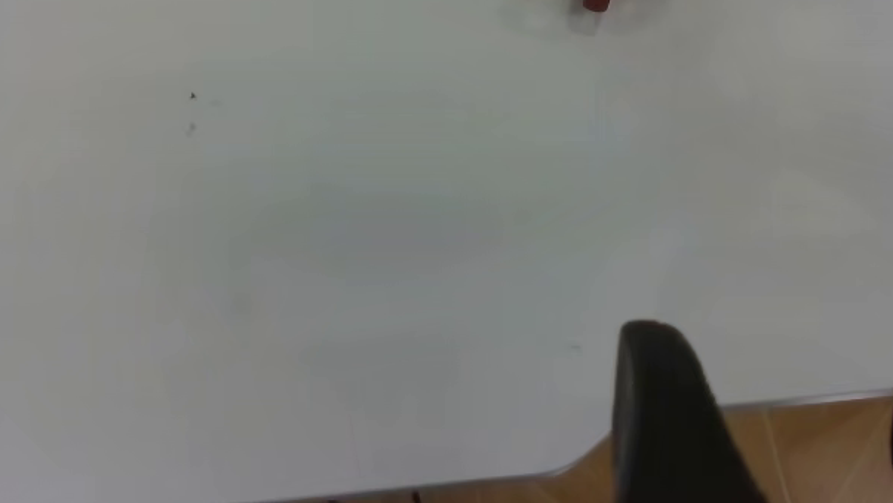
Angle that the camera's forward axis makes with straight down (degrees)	20
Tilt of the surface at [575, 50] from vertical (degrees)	90
